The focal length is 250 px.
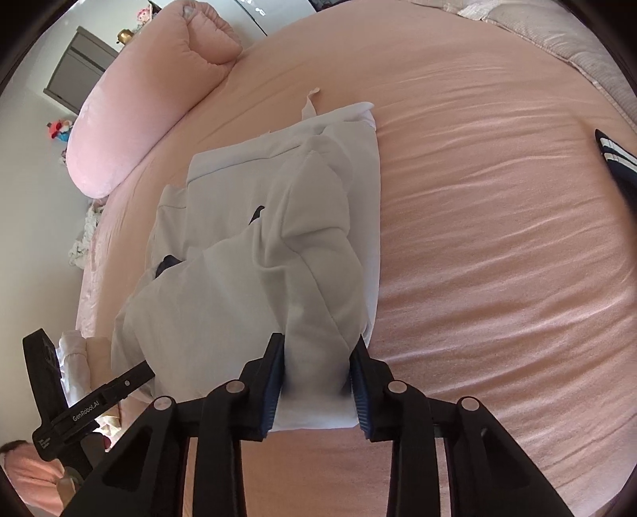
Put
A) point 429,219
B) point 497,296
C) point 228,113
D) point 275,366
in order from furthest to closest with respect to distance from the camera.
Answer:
1. point 228,113
2. point 429,219
3. point 497,296
4. point 275,366

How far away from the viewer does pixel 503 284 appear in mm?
112

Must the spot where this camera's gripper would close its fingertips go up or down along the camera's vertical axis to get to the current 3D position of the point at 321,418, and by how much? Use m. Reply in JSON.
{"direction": "down", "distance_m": 0.029}

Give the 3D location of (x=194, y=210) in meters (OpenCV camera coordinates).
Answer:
(-0.139, -0.074, 0.240)

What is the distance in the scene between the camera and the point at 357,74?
9.43 inches

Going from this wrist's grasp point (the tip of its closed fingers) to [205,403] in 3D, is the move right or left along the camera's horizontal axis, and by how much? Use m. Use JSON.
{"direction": "left", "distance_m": 0.036}

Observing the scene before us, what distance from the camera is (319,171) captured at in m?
0.113

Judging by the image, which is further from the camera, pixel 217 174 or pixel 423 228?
pixel 217 174

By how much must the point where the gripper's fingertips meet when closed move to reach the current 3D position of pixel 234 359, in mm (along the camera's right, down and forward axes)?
(-51, 12, 3)

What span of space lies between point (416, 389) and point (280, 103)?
374 mm

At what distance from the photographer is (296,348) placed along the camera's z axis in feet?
0.325

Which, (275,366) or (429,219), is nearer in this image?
(275,366)

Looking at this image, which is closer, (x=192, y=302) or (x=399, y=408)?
(x=399, y=408)

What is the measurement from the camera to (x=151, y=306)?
16.7 cm

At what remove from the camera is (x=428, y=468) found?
0.041 meters

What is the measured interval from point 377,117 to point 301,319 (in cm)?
20.6

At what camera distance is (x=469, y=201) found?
13.5 cm

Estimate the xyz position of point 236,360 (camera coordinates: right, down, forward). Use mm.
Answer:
(-48, 49, 131)

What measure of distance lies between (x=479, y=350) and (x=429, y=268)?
5.7 centimetres

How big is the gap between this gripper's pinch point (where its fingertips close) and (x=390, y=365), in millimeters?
41

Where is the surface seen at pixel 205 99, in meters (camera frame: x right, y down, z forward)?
(-0.351, -0.546, 0.545)

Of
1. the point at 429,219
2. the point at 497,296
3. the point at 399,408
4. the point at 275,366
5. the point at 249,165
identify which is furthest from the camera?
the point at 249,165

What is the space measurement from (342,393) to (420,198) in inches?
5.18

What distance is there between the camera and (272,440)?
0.147 meters

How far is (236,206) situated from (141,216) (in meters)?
0.375

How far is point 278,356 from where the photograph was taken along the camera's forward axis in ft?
0.313

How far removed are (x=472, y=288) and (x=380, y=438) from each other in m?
0.099
